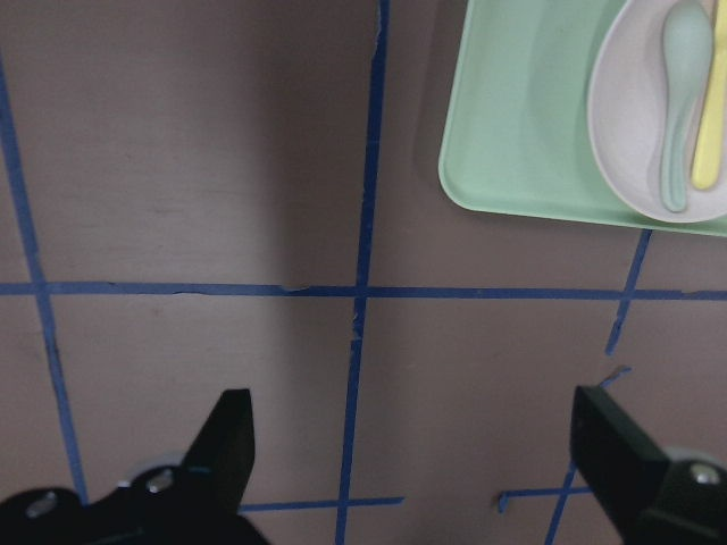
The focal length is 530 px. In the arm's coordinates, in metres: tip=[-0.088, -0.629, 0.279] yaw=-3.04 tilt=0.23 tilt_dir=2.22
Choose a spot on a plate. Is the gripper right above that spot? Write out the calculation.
Plate: at (627, 90)
Going straight down, the gripper lands at: (352, 188)
Gap right in the picture ~ 0.208 m
Gap up in the picture ~ 0.062 m
Picture right, in the arm's axes = (cos(yaw), sin(yaw)) = (cos(-3.04), sin(-3.04)) = (-0.995, -0.101)
Picture up, in the arm's axes = (-sin(yaw), cos(yaw)) = (0.101, -0.995)
Move = gap right * picture right + gap up * picture up = 0.208 * (-0.995, -0.101) + 0.062 * (0.101, -0.995) = (-0.201, -0.083) m
Goal = tip + move = (-0.088, -0.629) + (-0.201, -0.083) = (-0.289, -0.712) m
Length of the move = sqrt((-0.201)**2 + (-0.083)**2) = 0.217 m
Lined up (within 0.02 m)? 0.217 >= 0.02, so no
